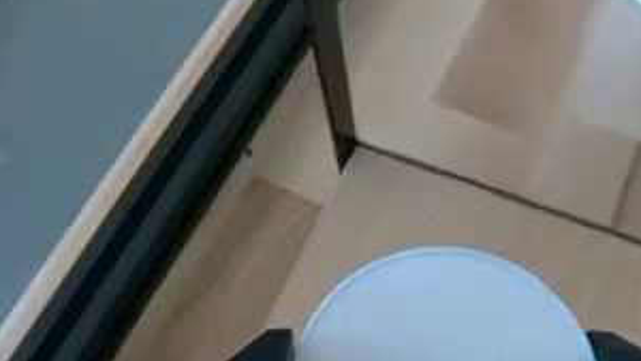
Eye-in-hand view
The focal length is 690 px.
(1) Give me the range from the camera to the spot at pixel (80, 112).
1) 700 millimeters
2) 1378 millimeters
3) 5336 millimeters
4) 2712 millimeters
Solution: 2
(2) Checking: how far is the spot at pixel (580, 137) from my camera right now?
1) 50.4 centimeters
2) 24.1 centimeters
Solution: 2
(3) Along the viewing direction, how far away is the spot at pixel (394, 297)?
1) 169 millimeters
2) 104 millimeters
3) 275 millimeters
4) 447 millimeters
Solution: 2
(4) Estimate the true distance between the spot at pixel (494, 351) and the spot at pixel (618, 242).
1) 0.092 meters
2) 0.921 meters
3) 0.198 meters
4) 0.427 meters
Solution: 1
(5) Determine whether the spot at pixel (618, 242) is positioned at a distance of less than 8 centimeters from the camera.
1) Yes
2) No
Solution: 2
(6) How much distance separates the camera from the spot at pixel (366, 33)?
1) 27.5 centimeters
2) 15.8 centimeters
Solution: 1
